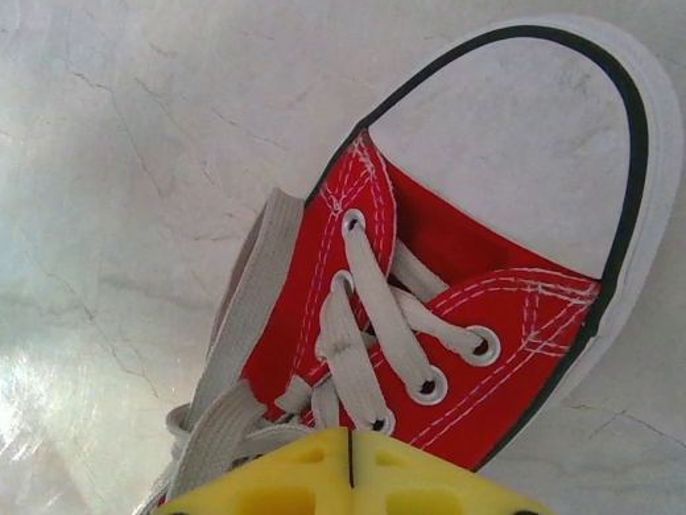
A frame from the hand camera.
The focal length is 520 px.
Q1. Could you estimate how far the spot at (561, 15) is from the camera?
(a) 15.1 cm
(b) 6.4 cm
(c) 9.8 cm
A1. a

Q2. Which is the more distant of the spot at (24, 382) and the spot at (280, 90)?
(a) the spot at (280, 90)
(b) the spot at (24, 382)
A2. b

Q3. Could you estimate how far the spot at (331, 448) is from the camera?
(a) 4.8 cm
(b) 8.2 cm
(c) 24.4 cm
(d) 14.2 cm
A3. b

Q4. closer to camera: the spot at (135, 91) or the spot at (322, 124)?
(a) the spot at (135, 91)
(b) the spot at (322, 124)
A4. b

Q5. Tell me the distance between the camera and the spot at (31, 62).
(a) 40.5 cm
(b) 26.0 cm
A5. b

